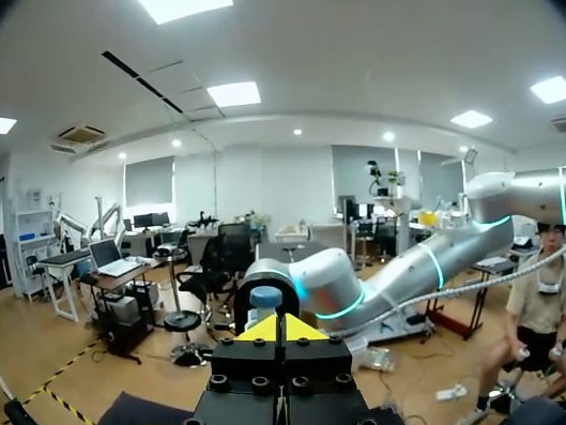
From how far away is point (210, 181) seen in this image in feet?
15.990

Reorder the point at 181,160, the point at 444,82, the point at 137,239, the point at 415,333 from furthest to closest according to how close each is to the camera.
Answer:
the point at 181,160 → the point at 137,239 → the point at 444,82 → the point at 415,333

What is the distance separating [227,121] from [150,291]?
2.625 m

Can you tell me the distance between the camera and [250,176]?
15.714 ft

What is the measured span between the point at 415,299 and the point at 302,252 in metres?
1.745

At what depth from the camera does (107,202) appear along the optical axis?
14.299 feet

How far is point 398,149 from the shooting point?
195.44 inches

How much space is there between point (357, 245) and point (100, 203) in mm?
4529

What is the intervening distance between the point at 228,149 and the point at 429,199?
195.66 inches

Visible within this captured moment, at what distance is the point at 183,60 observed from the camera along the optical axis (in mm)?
1641

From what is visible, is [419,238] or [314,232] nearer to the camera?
[419,238]

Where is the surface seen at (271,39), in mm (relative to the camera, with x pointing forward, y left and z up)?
(1522, 92, 1489)

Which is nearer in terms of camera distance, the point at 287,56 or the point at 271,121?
the point at 287,56

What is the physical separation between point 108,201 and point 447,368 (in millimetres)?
6654

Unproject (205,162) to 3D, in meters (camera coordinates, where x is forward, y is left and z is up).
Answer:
(4.858, 1.729, 1.160)

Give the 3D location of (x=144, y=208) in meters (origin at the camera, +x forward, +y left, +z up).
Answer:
(4.877, 3.396, 0.168)

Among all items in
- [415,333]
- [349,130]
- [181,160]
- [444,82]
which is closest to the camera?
[415,333]

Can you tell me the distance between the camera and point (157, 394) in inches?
38.70

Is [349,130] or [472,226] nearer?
[472,226]

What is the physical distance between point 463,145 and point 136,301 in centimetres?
630.0

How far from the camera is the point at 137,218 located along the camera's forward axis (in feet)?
15.784

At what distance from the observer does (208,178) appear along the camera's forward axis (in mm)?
4871

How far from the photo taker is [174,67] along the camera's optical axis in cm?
172.2
